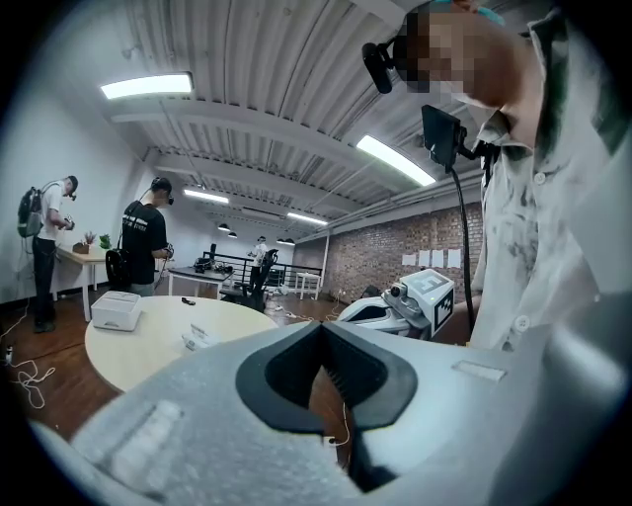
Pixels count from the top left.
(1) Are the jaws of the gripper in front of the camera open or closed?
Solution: Closed or nearly closed at the tips
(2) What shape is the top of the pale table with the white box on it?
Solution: Round
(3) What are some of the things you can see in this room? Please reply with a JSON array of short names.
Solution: ["people wearing headgear", "backpack", "light wooden table", "white box", "potted plant", "brick wall", "ceiling lights", "white cable", "black railing", "gripper"]
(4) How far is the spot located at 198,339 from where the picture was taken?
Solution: Approximately 42 cm
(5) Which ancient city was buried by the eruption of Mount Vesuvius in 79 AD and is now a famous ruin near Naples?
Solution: The city was Pompeii.
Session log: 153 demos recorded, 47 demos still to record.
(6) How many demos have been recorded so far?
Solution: So far, 153 demos have been recorded.
